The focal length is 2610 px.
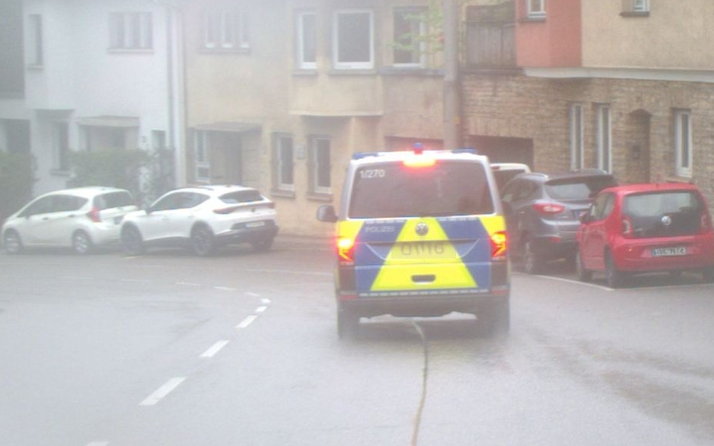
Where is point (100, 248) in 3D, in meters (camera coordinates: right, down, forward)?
(-6.14, 0.61, 62.35)

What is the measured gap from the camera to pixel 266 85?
62598 mm

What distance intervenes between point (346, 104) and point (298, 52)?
3125mm

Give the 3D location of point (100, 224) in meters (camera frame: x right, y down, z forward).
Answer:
(-6.01, 0.03, 61.03)

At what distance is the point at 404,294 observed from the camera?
26601 millimetres

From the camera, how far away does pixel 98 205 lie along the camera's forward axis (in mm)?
61221

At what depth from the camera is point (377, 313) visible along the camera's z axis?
87.5 feet

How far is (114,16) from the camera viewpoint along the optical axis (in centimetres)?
6911

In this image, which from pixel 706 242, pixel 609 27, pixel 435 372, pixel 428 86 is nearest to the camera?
pixel 435 372

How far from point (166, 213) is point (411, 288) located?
32.7 m

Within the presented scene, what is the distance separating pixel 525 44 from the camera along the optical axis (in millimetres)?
54526

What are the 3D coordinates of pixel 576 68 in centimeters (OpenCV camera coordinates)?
(424, -295, 5038)

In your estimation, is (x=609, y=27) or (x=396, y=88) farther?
(x=396, y=88)

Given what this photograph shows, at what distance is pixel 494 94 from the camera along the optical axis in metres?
55.2

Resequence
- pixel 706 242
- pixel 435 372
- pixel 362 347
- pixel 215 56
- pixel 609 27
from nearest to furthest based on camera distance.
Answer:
pixel 435 372 < pixel 362 347 < pixel 706 242 < pixel 609 27 < pixel 215 56

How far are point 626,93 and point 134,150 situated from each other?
18.7 meters

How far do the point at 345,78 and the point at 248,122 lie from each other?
476 cm

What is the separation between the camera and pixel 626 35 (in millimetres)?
48925

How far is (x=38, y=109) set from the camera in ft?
242

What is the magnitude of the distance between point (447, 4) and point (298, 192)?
609cm

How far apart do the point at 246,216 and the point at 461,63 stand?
19.1 feet

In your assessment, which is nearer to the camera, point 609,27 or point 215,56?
point 609,27
